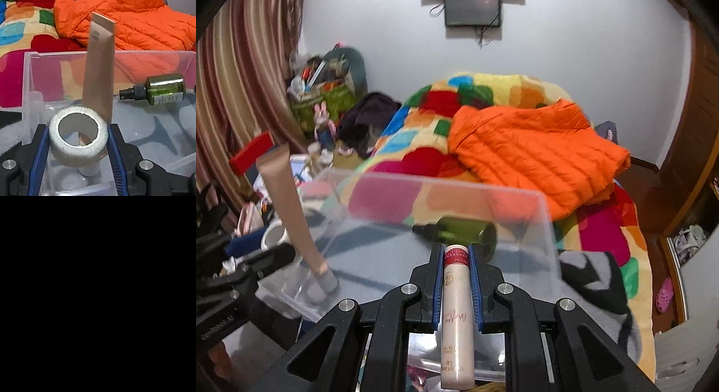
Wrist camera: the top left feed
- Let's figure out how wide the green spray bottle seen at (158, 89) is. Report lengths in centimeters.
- Approx. 3.9 centimeters.
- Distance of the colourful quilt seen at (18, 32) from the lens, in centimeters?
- Approx. 54.8 centimeters.
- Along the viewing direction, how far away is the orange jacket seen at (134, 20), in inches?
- Approx. 20.3 inches.
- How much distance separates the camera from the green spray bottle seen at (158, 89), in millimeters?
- Approx. 238 millimeters.
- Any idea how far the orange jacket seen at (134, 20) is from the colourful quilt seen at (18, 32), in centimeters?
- Approx. 35.4 centimeters.
